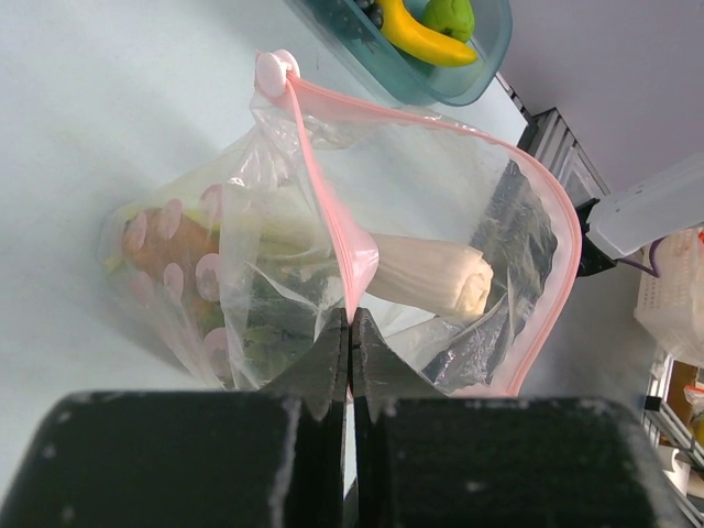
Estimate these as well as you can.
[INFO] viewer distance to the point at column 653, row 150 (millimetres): 729
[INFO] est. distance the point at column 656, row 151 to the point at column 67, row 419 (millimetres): 904
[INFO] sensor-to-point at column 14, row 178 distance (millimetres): 314
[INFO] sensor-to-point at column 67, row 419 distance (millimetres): 33
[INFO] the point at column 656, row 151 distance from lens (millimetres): 729
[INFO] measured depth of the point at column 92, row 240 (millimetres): 338
